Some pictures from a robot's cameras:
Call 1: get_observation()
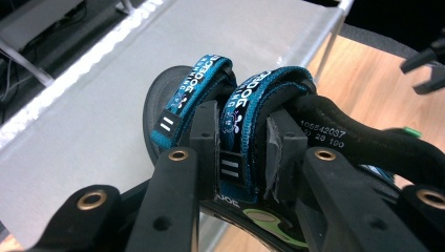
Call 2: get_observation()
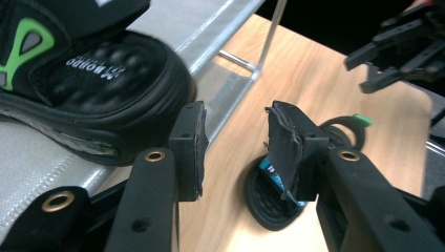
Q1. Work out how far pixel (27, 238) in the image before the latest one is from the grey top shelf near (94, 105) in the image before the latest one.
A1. Between pixel (27, 238) in the image before the latest one and the grey top shelf near (94, 105) in the image before the latest one, the distance is 14.8 cm.

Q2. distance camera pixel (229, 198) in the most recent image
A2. Pixel (229, 198) in the most recent image is at a depth of 30.1 cm.

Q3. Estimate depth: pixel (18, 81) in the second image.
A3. Pixel (18, 81) in the second image lies at roughly 10.8 cm from the camera.

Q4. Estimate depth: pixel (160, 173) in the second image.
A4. The distance from the camera to pixel (160, 173) in the second image is 6.7 cm.

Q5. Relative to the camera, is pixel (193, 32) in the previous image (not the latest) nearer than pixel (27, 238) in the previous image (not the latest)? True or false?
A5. False.

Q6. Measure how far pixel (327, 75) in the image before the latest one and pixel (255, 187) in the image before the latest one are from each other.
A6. From pixel (327, 75) in the image before the latest one to pixel (255, 187) in the image before the latest one it is 45.0 cm.

